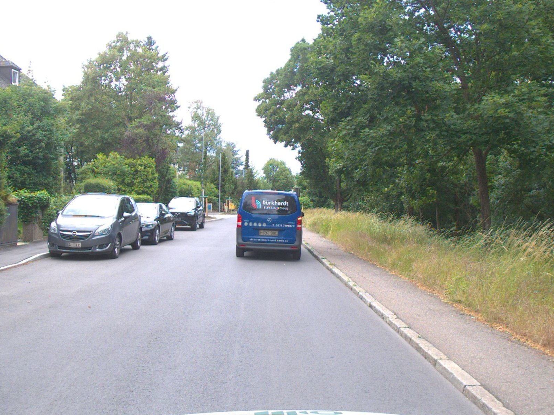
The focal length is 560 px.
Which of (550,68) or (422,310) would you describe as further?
(550,68)

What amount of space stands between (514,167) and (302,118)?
3363 cm

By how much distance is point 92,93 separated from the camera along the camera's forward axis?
4586cm

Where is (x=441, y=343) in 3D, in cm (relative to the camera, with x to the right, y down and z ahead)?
(175, 139, 600)

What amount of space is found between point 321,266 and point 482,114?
225 inches

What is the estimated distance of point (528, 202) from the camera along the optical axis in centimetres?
2333

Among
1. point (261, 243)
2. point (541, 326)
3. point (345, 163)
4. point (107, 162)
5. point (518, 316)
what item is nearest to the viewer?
point (541, 326)

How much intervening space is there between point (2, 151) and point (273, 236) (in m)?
7.55

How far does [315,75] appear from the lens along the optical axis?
16.6m

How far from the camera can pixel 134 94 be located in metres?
48.7

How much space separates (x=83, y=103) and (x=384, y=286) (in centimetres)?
4032

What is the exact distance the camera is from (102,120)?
44962 millimetres

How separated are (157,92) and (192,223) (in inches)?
746

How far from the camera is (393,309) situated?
798 centimetres

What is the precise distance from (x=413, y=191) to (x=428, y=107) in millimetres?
6477

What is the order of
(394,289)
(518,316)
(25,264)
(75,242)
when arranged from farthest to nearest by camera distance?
(75,242), (25,264), (394,289), (518,316)

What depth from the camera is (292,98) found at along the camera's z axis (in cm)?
5210

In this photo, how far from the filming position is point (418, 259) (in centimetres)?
1192

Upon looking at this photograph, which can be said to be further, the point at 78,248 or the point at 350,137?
the point at 350,137

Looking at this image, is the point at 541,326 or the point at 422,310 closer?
the point at 541,326

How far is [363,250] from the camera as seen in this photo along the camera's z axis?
17.1 m

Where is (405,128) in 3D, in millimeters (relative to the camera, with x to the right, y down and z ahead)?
(3432, -2010, 14898)

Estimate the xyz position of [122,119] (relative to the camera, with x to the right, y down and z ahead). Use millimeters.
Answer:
(-12502, -6811, 45093)
